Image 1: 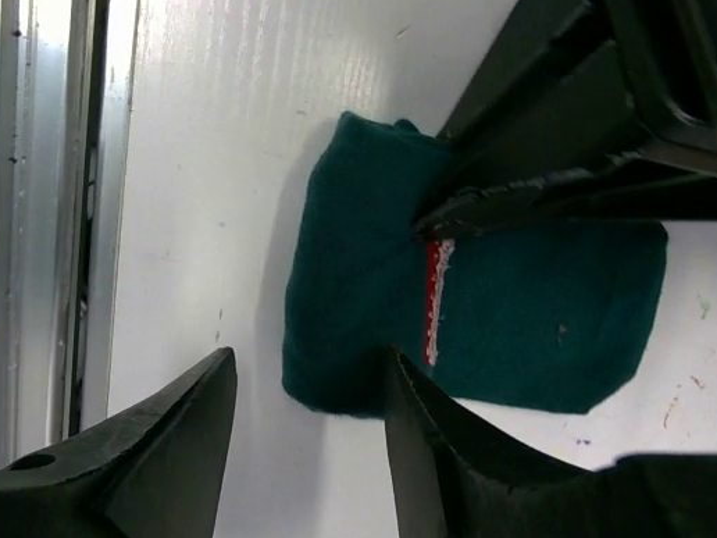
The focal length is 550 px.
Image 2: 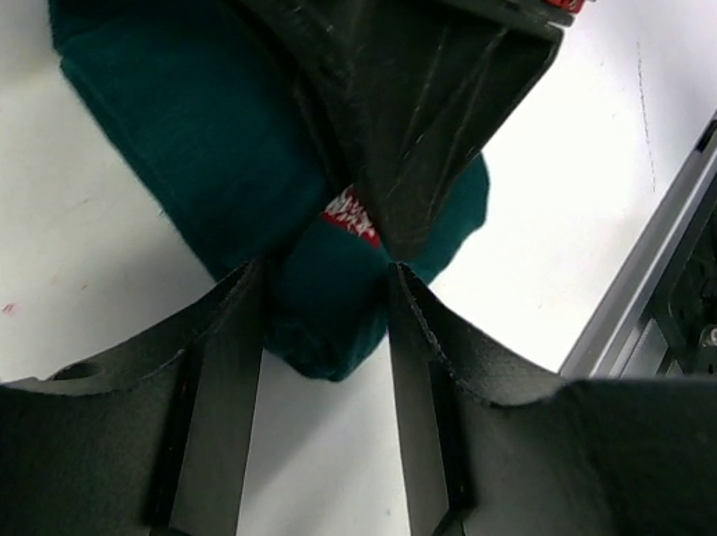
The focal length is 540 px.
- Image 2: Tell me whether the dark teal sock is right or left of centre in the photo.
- left
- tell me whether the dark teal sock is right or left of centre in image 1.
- right
